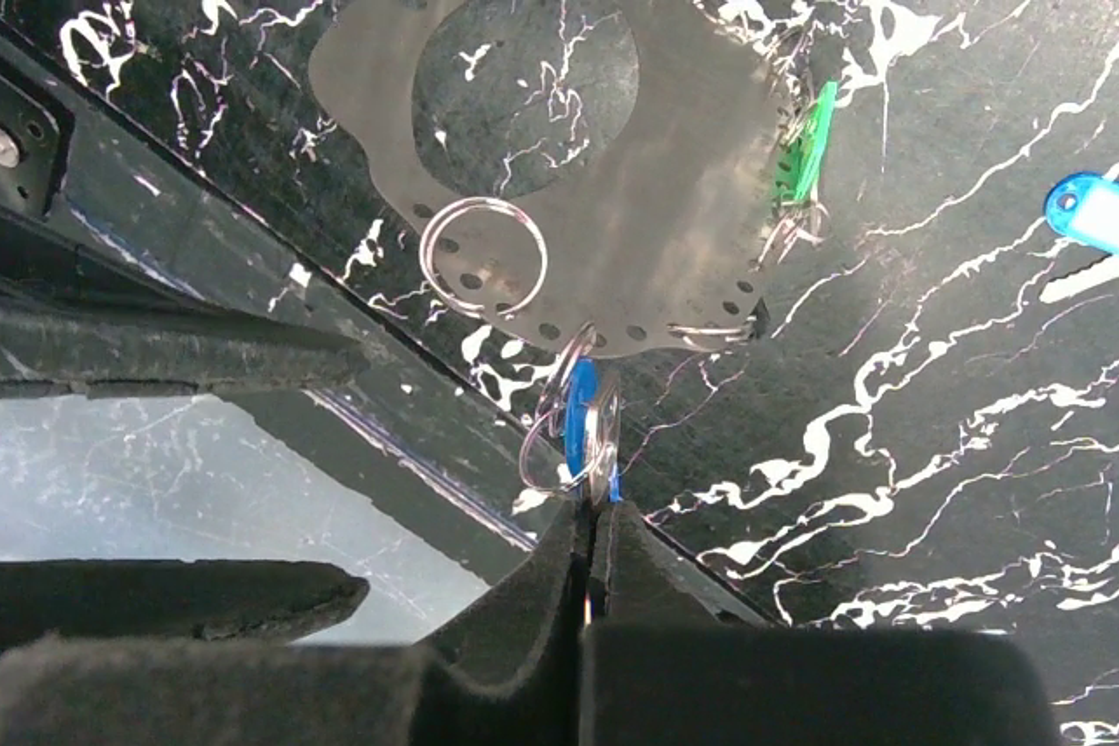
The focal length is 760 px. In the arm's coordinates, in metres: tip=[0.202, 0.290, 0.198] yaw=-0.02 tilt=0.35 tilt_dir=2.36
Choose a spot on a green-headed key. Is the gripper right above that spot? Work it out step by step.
Green-headed key: pixel (807, 147)
Spot straight below the gripper: (731, 202)
Offset right in the image: about 0.026 m
Offset up in the image: about 0.024 m
Image right, in the arm's axes = (cos(yaw), sin(yaw)) = (cos(-0.02), sin(-0.02)) = (1.000, -0.020)
Image up, in the arm's axes = (-sin(yaw), cos(yaw)) = (0.020, 1.000)
Move = offset right * image right + offset up * image up = 0.026 * (1.000, -0.020) + 0.024 * (0.020, 1.000) = (0.026, 0.023) m
New position = tip + move = (0.202, 0.290) + (0.026, 0.023) = (0.228, 0.313) m
Distance to move = sqrt(0.026^2 + 0.023^2) = 0.035 m
Lined up (within 0.02 m)? 0.035 >= 0.02, so no
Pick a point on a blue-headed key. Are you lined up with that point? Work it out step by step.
Blue-headed key: pixel (581, 405)
Spot straight below the gripper: (731, 202)
Offset right in the image: about -0.002 m
Offset up in the image: about 0.029 m (measured parallel to the ground, though from here the point appears below the landing spot)
Image right, in the arm's axes = (cos(yaw), sin(yaw)) = (cos(-0.02), sin(-0.02)) = (1.000, -0.020)
Image up, in the arm's axes = (-sin(yaw), cos(yaw)) = (0.020, 1.000)
Move = offset right * image right + offset up * image up = -0.002 * (1.000, -0.020) + 0.029 * (0.020, 1.000) = (-0.001, 0.029) m
New position = tip + move = (0.202, 0.290) + (-0.001, 0.029) = (0.201, 0.319) m
Distance to move = sqrt((-0.001)^2 + 0.029^2) = 0.029 m
Lined up (within 0.02 m)? 0.029 >= 0.02, so no
